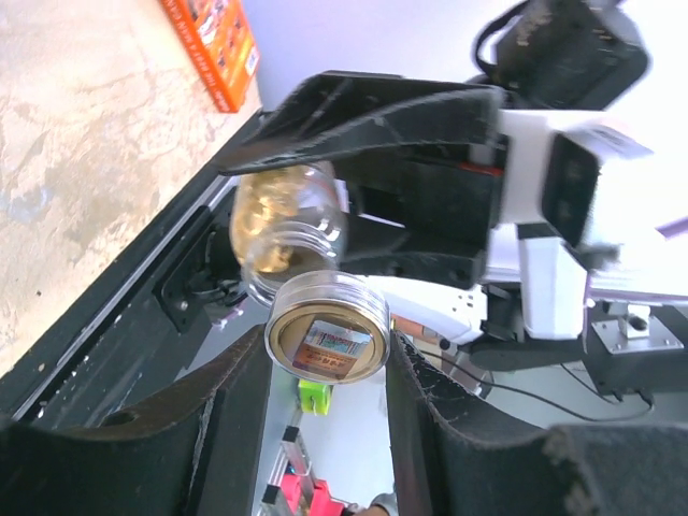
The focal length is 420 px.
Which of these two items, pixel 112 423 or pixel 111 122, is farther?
pixel 111 122

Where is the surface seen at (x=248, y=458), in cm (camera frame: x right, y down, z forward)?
(-2.5, 4.7, 10.0)

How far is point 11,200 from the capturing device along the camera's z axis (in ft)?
0.869

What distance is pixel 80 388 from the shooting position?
1.069 ft

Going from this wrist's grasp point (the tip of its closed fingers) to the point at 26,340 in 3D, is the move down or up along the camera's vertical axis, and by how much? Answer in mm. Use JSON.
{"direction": "down", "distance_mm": 30}

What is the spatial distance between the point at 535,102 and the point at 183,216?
36.0cm

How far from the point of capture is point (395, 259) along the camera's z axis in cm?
21.9

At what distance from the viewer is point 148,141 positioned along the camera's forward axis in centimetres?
38.6

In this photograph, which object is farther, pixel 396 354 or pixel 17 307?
pixel 17 307

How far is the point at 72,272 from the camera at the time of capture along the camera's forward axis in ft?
1.033

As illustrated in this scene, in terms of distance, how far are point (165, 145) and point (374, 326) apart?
14.45 inches

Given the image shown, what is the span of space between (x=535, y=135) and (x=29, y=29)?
1.035 ft

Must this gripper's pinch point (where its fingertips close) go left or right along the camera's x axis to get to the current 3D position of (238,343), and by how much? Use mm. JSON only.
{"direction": "left", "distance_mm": 23}

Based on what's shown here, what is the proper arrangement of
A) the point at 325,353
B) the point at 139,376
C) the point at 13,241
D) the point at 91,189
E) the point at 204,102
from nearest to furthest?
the point at 325,353 → the point at 13,241 → the point at 91,189 → the point at 139,376 → the point at 204,102

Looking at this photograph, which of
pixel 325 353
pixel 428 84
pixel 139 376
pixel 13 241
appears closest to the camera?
pixel 325 353

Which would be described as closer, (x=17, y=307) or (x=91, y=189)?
(x=17, y=307)

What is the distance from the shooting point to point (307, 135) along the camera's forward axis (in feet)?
0.612

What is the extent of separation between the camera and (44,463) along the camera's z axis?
38 millimetres

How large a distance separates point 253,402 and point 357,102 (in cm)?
15.4

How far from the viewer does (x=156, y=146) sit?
397 millimetres

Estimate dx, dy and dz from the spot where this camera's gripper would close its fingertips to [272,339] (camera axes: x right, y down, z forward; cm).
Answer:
(-1.6, -0.1, -2.2)

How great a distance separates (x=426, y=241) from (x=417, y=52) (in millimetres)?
457

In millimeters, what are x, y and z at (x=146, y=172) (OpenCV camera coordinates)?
(-190, -82, 386)

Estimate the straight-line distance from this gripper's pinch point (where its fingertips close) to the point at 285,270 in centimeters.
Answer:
3.1

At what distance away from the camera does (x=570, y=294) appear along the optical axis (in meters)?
0.397

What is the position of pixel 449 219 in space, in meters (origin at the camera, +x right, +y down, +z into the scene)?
(0.052, -0.022, 0.218)

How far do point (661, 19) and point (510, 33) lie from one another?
0.380m
